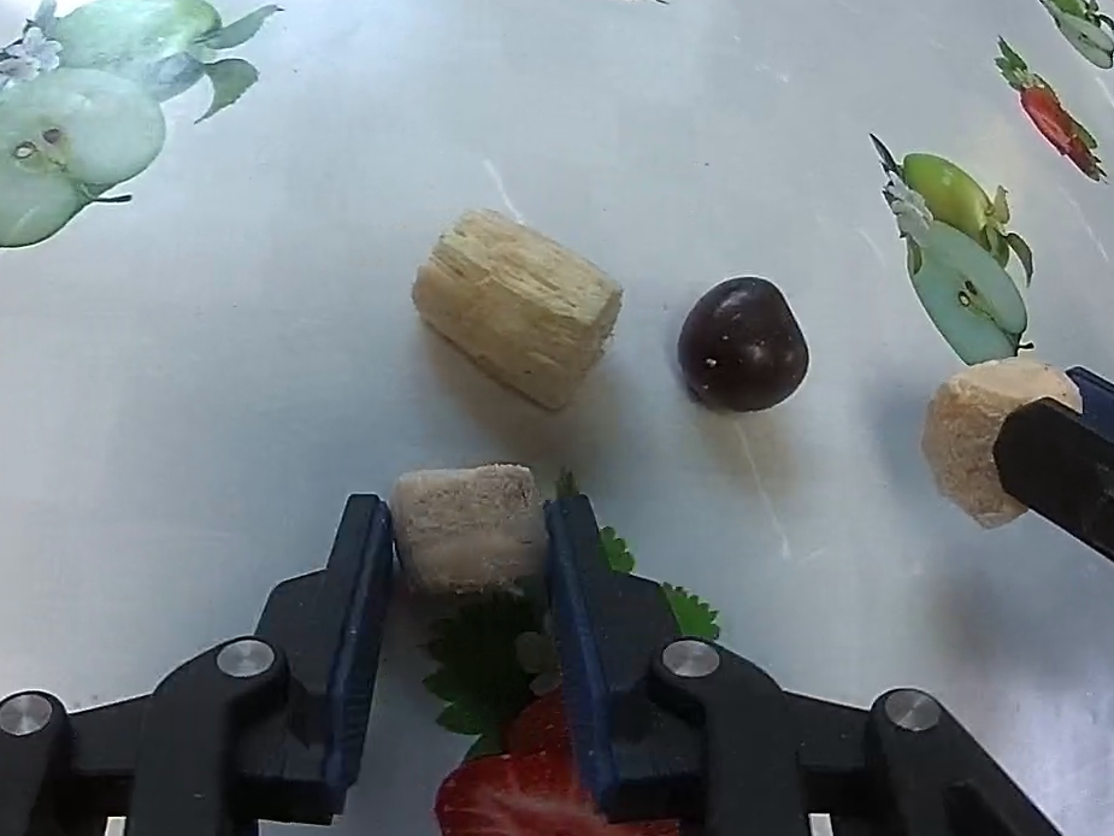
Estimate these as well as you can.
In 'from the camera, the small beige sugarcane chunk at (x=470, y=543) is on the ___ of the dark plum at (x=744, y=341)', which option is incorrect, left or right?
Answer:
right
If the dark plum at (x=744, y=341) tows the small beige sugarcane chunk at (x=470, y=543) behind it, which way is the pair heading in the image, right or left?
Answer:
right
